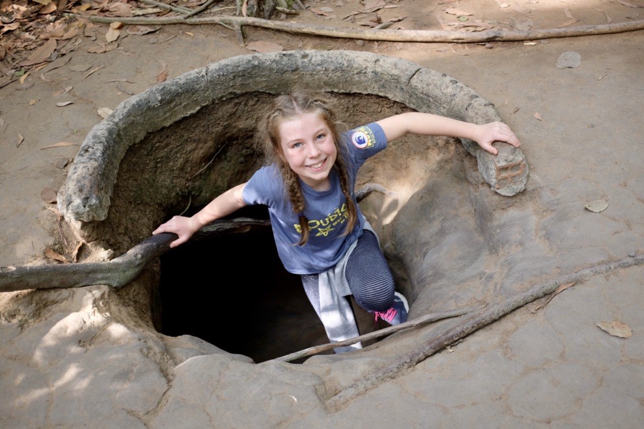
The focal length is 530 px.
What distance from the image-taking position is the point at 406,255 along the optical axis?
3.19 metres

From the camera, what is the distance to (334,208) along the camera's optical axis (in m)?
2.61

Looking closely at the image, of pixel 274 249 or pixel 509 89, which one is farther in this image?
pixel 274 249

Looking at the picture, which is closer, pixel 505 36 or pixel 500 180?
pixel 500 180

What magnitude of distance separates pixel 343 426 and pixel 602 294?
3.41 ft

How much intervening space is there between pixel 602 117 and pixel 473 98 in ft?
2.17

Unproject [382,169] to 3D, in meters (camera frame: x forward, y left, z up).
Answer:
(3.63, -0.42, 0.31)

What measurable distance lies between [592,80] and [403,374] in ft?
7.03

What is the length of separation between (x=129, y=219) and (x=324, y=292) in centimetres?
114

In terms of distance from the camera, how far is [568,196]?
2.35m

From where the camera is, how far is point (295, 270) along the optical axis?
9.41ft

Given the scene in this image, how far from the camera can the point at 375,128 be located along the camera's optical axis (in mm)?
2535

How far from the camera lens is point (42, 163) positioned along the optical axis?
112 inches

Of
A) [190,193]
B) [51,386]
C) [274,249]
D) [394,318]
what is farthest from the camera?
[274,249]

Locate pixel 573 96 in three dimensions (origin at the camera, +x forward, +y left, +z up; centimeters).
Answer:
(289, -137, 64)

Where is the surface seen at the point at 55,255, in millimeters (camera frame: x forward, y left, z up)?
(2398, 1204, -185)

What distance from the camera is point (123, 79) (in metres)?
3.45

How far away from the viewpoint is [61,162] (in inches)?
112

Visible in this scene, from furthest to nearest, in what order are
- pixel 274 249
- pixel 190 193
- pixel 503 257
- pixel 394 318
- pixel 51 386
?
pixel 274 249 → pixel 190 193 → pixel 394 318 → pixel 503 257 → pixel 51 386

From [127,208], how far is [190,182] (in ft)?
1.95

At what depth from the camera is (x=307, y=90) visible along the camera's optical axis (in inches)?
129

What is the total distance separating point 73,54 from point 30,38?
47cm

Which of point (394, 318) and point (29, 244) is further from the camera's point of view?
point (394, 318)
